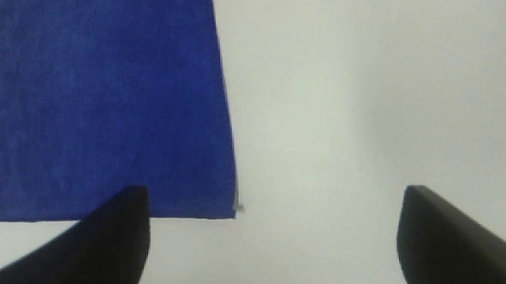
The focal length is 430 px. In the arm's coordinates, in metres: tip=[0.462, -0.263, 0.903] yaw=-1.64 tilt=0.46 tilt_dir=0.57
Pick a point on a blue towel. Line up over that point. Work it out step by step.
Blue towel: pixel (113, 100)
Spot straight below the gripper: (338, 154)
Gap right in the image ≈ -0.173 m
Gap up in the image ≈ 0.035 m
Image right, in the arm's axes = (cos(yaw), sin(yaw)) = (cos(-1.64), sin(-1.64)) = (-0.069, -0.998)
Image up, in the arm's axes = (-sin(yaw), cos(yaw)) = (0.998, -0.069)
Move = gap right · image right + gap up · image up = -0.173 · (-0.069, -0.998) + 0.035 · (0.998, -0.069) = (0.047, 0.170) m
Target = tip + move = (0.462, -0.263) + (0.047, 0.170) = (0.509, -0.093) m
Length of the move = √(0.047² + 0.170²) = 0.176 m
Lined up to begin with (within 0.02 m)? 0.176 ≥ 0.02, so no
